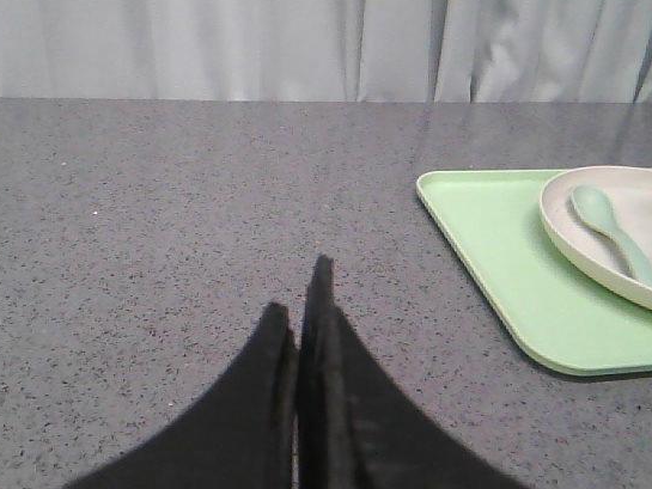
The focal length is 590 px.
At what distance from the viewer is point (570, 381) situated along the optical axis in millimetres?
372

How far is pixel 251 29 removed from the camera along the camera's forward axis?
707mm

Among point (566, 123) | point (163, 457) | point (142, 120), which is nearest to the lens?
point (163, 457)

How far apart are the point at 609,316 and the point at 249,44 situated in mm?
510

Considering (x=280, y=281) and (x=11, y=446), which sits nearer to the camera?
(x=11, y=446)

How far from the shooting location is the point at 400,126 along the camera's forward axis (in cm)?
71.7

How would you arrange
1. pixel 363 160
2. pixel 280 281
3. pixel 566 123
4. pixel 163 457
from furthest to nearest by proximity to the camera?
1. pixel 566 123
2. pixel 363 160
3. pixel 280 281
4. pixel 163 457

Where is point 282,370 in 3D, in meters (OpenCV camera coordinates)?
(-0.007, 0.020, 0.097)

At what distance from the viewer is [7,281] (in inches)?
16.04

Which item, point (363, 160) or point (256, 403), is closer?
point (256, 403)

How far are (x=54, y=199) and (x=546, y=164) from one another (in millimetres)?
503

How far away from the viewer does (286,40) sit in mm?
722

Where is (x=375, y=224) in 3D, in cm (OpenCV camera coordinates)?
(4.3, -1.8, 51.3)

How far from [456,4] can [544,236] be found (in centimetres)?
37.0

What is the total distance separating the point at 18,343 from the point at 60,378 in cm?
4.3

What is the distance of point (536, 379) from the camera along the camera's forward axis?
0.372 m

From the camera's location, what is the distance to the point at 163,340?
14.66 inches

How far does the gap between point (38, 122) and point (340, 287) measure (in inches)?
16.57

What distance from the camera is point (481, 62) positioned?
31.49 inches

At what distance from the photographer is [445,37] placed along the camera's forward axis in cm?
75.8

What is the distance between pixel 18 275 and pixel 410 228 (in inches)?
12.14

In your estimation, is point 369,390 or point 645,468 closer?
point 369,390

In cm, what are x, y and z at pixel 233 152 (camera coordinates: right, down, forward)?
(-9.8, -9.8, 61.6)
